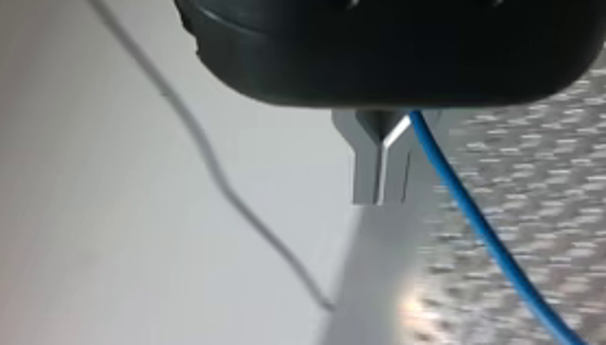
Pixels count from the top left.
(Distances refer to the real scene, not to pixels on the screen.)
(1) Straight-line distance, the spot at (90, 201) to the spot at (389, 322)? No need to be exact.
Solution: 265 mm.
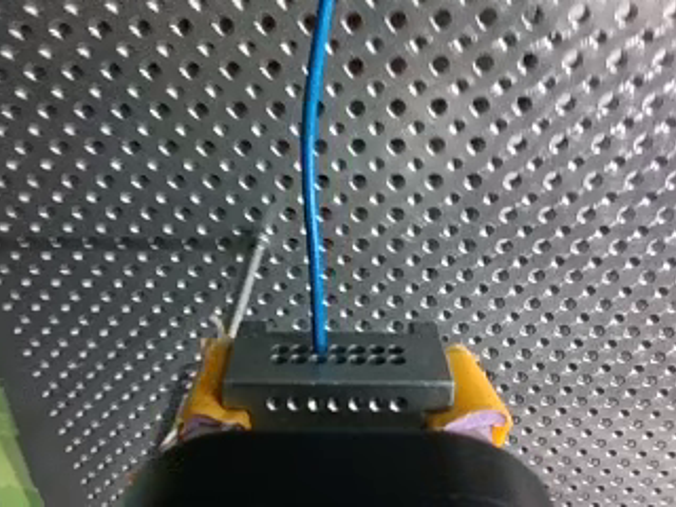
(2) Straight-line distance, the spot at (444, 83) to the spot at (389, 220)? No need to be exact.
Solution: 81 mm.
